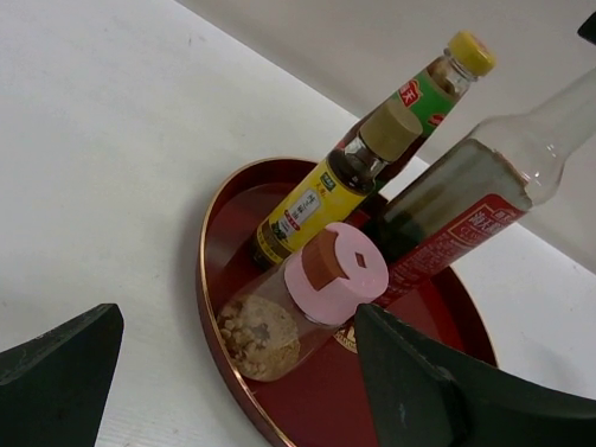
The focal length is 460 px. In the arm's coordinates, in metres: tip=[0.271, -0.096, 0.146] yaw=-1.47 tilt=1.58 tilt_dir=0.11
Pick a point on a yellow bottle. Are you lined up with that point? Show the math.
Yellow bottle: at (343, 179)
Spot straight below the gripper: (103, 437)
Gap right in the picture ≈ 0.086 m
Gap up in the picture ≈ 0.142 m
Picture right, in the arm's axes = (cos(yaw), sin(yaw)) = (cos(-1.47), sin(-1.47)) = (0.101, -0.995)
Picture up, in the arm's axes = (-sin(yaw), cos(yaw)) = (0.995, 0.101)
Move = gap right × picture right + gap up × picture up = 0.086 × (0.101, -0.995) + 0.142 × (0.995, 0.101) = (0.150, -0.071) m
New position = tip + move = (0.271, -0.096) + (0.150, -0.071) = (0.421, -0.167) m
Distance to move = √(0.150² + (-0.071)²) = 0.166 m
Lined up (within 0.02 m)? 0.166 ≥ 0.02, so no
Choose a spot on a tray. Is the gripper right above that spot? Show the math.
Tray: at (311, 413)
Spot straight below the gripper: (103, 437)
Gap right in the picture ≈ 0.132 m
Gap up in the picture ≈ 0.039 m
Picture right, in the arm's axes = (cos(yaw), sin(yaw)) = (cos(-1.47), sin(-1.47)) = (0.101, -0.995)
Picture up, in the arm's axes = (-sin(yaw), cos(yaw)) = (0.995, 0.101)
Move = gap right × picture right + gap up × picture up = 0.132 × (0.101, -0.995) + 0.039 × (0.995, 0.101) = (0.052, -0.127) m
New position = tip + move = (0.271, -0.096) + (0.052, -0.127) = (0.323, -0.223) m
Distance to move = √(0.052² + (-0.127)²) = 0.137 m
Lined up (within 0.02 m)? 0.137 ≥ 0.02, so no
